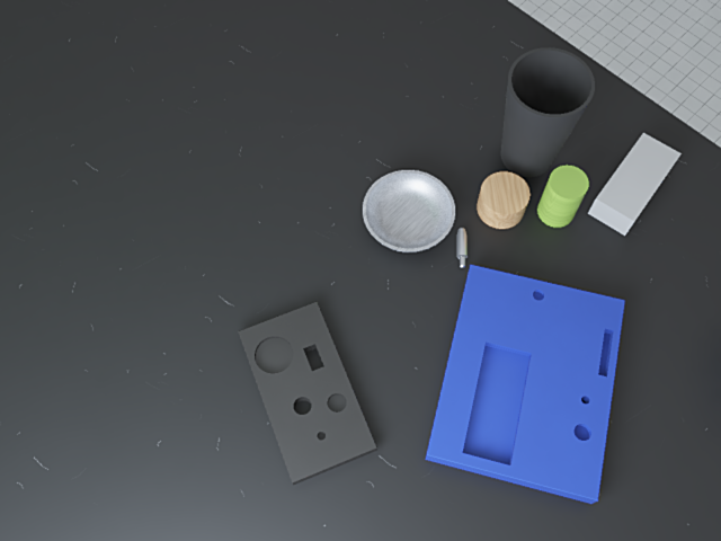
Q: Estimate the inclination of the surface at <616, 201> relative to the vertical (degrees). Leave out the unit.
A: 90
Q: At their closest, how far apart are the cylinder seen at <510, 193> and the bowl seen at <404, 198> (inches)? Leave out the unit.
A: 1
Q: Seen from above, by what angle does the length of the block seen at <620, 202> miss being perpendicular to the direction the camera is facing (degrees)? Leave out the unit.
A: 53
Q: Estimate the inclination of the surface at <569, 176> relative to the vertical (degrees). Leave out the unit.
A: 90
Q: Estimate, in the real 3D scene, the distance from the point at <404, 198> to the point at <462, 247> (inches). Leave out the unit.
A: 3
